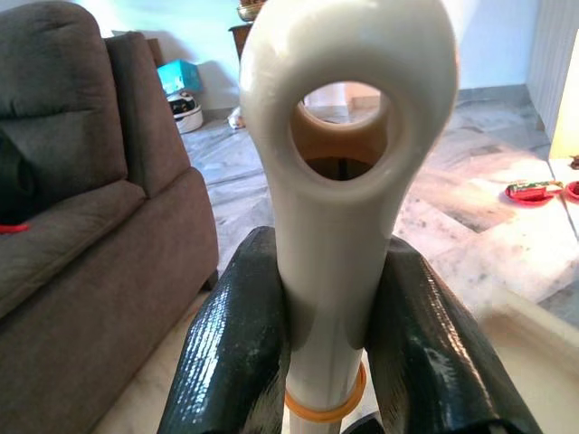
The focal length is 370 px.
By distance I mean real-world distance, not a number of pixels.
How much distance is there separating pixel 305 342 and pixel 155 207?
923 mm

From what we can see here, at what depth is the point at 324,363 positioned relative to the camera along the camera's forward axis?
8.5cm

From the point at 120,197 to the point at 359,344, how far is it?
88.1cm

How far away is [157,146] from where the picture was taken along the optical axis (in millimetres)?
951

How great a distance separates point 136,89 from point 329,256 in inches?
38.36

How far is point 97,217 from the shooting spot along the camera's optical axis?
0.81 meters

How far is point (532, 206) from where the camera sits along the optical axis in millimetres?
1317

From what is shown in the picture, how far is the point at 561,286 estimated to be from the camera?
1003 millimetres

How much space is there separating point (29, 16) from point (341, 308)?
1049 mm

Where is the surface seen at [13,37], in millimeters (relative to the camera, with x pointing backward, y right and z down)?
(-810, -618, -392)

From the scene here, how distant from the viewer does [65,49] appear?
2.651 ft

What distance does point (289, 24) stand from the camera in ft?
0.26

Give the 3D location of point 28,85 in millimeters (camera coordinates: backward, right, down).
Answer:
(-817, -591, -289)

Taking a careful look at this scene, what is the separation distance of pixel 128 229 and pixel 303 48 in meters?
0.88

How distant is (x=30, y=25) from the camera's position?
0.81 metres

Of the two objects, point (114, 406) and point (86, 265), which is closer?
point (86, 265)

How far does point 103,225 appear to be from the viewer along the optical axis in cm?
81.1

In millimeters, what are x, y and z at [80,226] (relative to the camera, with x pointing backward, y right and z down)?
(-783, -455, 26)

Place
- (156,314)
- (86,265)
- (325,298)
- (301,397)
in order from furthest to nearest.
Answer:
(156,314), (86,265), (301,397), (325,298)

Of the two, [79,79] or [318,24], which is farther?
[79,79]

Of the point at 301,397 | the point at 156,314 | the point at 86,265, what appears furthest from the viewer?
the point at 156,314

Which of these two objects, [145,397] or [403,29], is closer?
[403,29]

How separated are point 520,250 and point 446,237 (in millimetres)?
226
